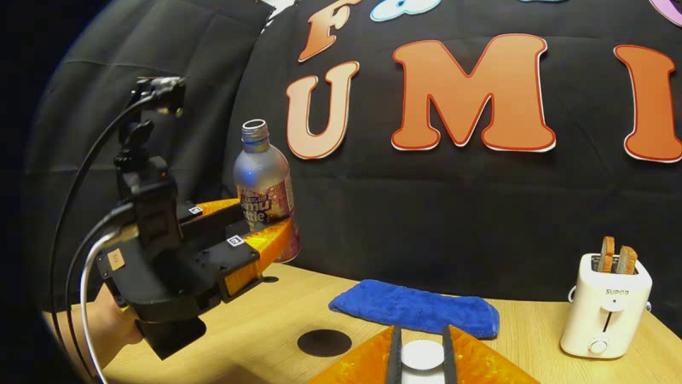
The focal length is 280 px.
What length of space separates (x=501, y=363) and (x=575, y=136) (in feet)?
1.584

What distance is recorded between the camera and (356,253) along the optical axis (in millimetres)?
682

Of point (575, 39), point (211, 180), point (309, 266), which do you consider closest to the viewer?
point (575, 39)

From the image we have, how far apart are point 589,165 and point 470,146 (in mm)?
245

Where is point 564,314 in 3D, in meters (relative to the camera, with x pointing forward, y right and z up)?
(0.346, 0.422, -0.278)

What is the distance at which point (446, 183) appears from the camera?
53.2 cm

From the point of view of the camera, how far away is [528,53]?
39.1 cm

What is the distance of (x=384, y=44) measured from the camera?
2.136ft

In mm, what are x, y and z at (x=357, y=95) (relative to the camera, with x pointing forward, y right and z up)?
(685, 31, 290)

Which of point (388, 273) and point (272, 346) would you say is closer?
point (272, 346)

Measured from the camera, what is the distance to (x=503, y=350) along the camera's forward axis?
300 mm

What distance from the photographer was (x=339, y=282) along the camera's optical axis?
0.689 metres

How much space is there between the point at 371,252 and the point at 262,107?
0.766 metres

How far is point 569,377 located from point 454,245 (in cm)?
38.7

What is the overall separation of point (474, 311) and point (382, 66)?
2.262ft

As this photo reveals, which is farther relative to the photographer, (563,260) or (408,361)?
(563,260)

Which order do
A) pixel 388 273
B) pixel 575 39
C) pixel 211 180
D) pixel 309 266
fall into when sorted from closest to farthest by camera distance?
pixel 575 39 → pixel 388 273 → pixel 309 266 → pixel 211 180

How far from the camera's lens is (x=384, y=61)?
0.640 m

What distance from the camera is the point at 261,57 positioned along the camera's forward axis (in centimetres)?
112.2

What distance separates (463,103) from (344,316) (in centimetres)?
55.5

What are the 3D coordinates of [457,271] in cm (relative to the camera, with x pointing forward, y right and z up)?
(53.1, 24.8, -20.0)

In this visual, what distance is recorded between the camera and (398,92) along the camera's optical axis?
603mm

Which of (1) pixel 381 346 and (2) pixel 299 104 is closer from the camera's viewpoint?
(1) pixel 381 346
